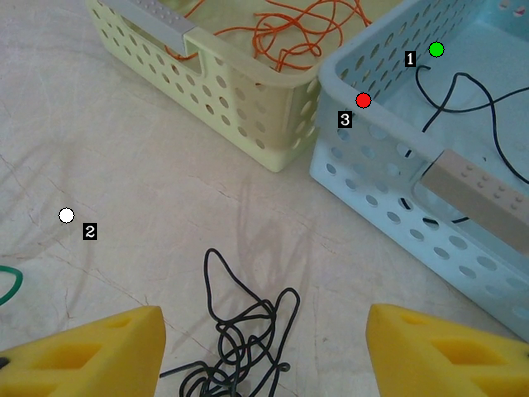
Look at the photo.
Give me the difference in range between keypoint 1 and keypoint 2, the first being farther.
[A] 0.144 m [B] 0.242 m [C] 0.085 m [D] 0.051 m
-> C
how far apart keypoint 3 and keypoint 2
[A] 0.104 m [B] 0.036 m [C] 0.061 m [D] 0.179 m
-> D
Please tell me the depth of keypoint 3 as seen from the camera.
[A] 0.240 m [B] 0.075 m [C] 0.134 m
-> C
